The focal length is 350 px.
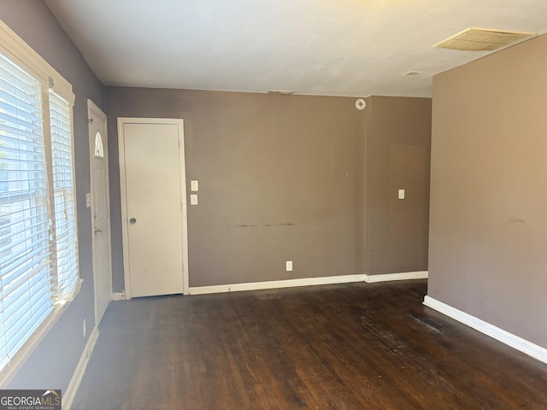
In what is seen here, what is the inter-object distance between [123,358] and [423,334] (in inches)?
102

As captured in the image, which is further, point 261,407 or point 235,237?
point 235,237

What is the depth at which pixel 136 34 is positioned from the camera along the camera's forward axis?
2527mm

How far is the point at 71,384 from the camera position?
2301mm

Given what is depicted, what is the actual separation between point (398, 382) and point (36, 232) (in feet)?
8.01

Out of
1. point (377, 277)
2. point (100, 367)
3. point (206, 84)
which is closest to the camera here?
point (100, 367)

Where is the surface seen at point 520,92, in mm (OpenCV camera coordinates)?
(2007, -915, 2859)

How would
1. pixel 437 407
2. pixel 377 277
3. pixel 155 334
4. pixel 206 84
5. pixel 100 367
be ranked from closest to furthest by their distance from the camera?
pixel 437 407 < pixel 100 367 < pixel 155 334 < pixel 206 84 < pixel 377 277

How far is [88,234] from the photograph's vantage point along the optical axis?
2.96 meters

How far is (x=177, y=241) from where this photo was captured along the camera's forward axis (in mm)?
4254

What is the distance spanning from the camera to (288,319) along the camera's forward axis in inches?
140

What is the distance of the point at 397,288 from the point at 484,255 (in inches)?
57.1

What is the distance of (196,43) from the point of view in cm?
272

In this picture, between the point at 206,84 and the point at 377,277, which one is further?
the point at 377,277

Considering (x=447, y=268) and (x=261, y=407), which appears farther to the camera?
(x=447, y=268)

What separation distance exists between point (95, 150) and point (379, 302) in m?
3.41

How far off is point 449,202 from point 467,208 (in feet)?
0.77

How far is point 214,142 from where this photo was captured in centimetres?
430

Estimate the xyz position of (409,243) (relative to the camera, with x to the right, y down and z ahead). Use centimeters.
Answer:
(188, 53, 485)

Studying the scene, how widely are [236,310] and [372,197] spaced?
91.1 inches

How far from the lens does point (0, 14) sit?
1437 mm

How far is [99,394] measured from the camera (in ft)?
7.70

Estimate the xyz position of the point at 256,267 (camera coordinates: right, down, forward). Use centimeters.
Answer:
(-21, 81, 452)
